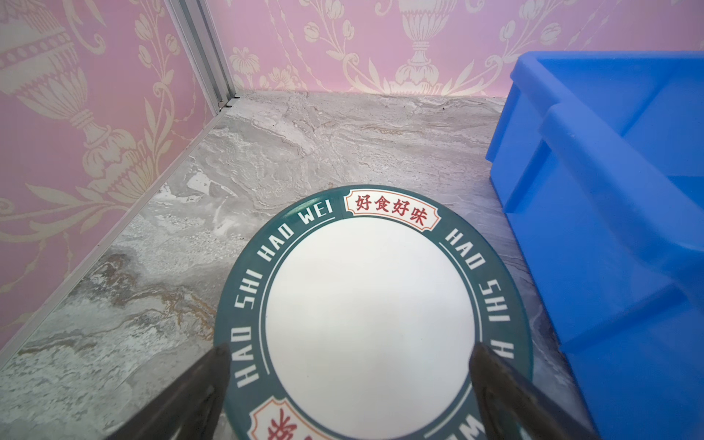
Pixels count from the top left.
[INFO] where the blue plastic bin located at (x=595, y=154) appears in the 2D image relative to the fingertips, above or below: above
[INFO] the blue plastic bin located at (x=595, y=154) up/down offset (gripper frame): up: 2.5 in
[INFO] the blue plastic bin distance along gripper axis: 1.6 in
